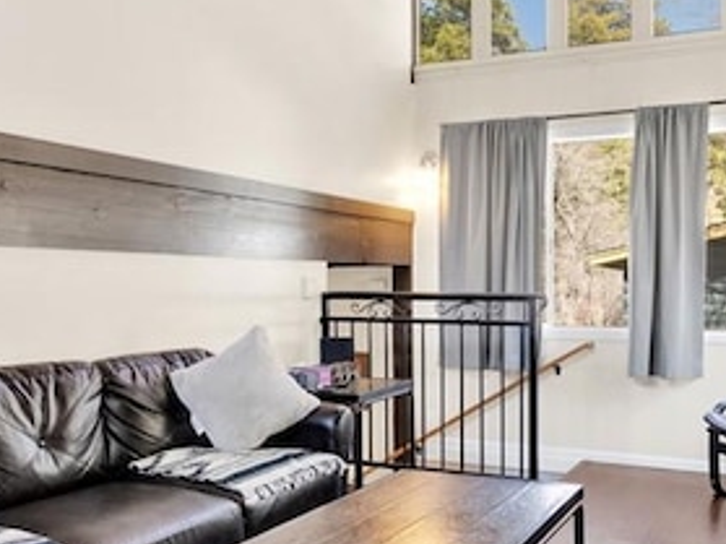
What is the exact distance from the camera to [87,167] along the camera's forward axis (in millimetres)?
3378

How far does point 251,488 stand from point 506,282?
296cm

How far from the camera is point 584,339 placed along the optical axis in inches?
206

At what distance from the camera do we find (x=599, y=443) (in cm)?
514

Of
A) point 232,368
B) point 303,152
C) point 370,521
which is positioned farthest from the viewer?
point 303,152

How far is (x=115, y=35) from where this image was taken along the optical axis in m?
3.53

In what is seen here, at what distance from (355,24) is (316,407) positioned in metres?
2.76

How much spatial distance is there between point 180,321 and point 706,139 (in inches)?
131

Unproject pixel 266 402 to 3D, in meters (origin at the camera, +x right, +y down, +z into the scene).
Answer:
(-0.39, 0.56, 3.41)

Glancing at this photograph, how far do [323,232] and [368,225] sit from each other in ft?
1.59

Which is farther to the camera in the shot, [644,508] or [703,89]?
[703,89]

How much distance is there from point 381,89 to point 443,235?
1.10 metres

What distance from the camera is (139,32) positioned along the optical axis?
3638mm

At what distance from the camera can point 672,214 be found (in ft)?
15.8

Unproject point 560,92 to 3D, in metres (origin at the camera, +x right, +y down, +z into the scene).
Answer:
(1.35, -1.21, 5.31)

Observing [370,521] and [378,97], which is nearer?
[370,521]

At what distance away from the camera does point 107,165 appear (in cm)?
346

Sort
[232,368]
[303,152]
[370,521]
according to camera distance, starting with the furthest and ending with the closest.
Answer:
[303,152] > [232,368] > [370,521]

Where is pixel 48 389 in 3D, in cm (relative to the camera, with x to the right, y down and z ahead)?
(-113, 43, 300)

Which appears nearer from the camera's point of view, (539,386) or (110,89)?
(110,89)

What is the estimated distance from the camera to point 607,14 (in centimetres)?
520

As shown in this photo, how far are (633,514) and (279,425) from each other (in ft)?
6.36

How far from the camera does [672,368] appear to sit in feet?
15.7
